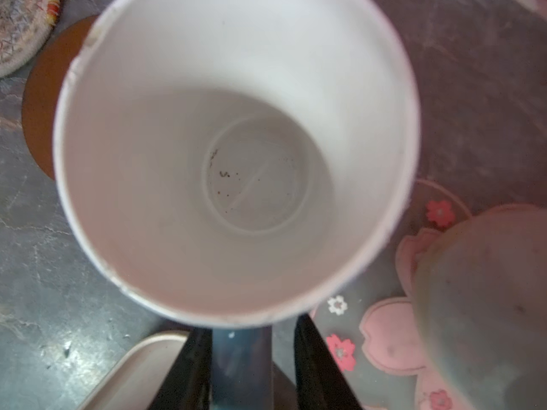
<question>how far do my fingers have to go to hit the brown disc, each way
I need it in cm. Just the number. Positive means left and up and forward.</question>
<answer>12.9, 5.7, 12.2</answer>
